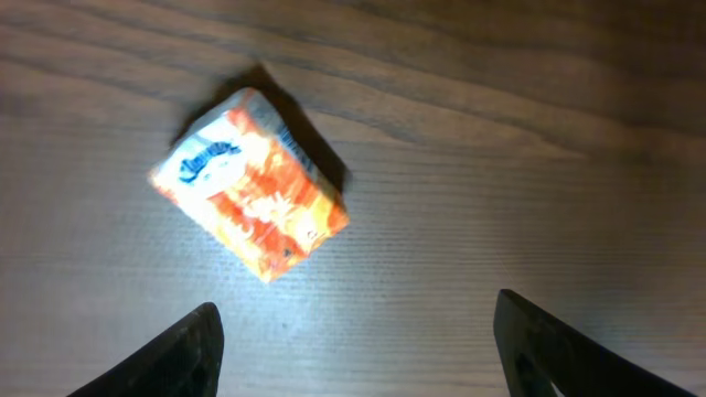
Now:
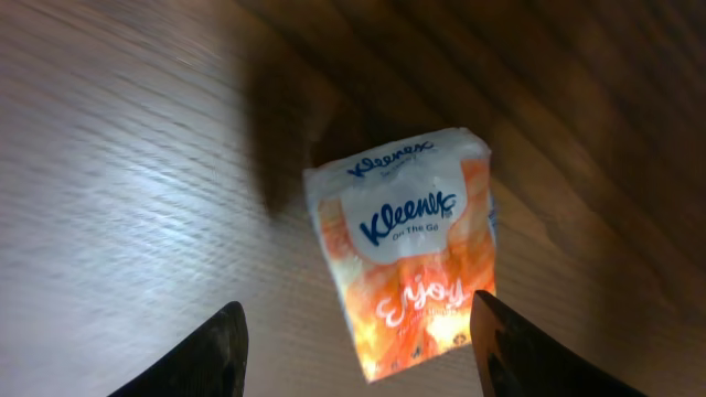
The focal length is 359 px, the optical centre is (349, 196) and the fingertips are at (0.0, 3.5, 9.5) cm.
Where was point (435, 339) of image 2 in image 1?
[296, 240]
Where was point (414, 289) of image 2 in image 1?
[250, 209]
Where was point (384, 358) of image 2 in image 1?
[261, 264]
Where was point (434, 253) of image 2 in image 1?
[243, 182]
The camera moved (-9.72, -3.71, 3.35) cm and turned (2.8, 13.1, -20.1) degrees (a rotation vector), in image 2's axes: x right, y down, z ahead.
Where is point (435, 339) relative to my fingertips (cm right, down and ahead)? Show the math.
Match in image 1: (296, 240)
Lens distortion: small
Without the rotation = (296, 240) rotated by (-2.8, -13.1, 20.1) degrees = (192, 224)
Parallax in x = 192 - 435 = -243 px
Pixels from centre = 192 - 349 = -157 px
Depth = (focal length * move right - pixels from centre * move ahead) / parallax = (359 * (-9.72) - (-157) * 3.35) / (-243) = (-3489.48 - (-525.95)) / (-243) = -2963.53 / (-243) = 12.2 cm
Right of the camera = (x - centre x) * depth / focal length = (435 - 349) * 12.2 / 359 = 2.9 cm
Down from the camera = (y - centre y) * depth / focal length = (339 - 196) * 12.2 / 359 = 4.9 cm
From the fingertips = (right, down, depth) - fingertips = (2.9, 4.9, 12.2) - (0.0, 3.5, 9.5) = (2.9, 1.4, 2.7) cm
Between the fingers? no
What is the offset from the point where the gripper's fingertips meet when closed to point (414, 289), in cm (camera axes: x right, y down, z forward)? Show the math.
Match in image 1: (250, 209)
Lens distortion: small
Without the rotation = (250, 209) rotated by (-2.8, -13.1, 20.1) degrees = (154, 175)
Parallax in x = 154 - 414 = -260 px
Pixels from centre = 154 - 349 = -195 px
Depth = (focal length * move right - pixels from centre * move ahead) / parallax = (359 * (-9.72) - (-195) * 3.35) / (-260) = (-3489.48 - (-653.25)) / (-260) = -2836.23 / (-260) = 10.9 cm
Right of the camera = (x - centre x) * depth / focal length = (414 - 349) * 10.9 / 359 = 2.0 cm
Down from the camera = (y - centre y) * depth / focal length = (289 - 196) * 10.9 / 359 = 2.8 cm
From the fingertips = (right, down, depth) - fingertips = (2.0, 2.8, 10.9) - (0.0, 3.5, 9.5) = (2.0, -0.7, 1.4) cm
Between the fingers? no
